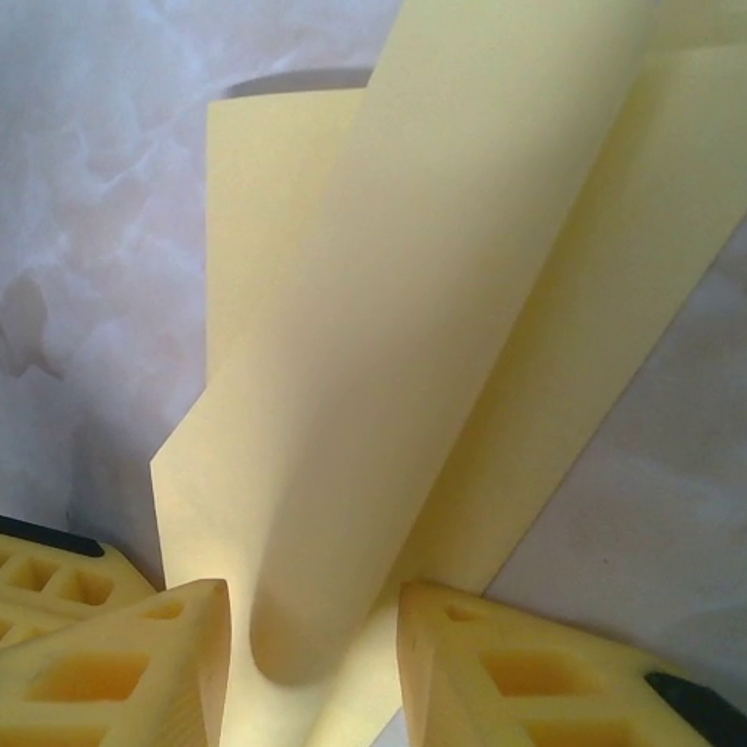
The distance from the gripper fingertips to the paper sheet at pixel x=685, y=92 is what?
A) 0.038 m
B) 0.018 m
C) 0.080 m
C
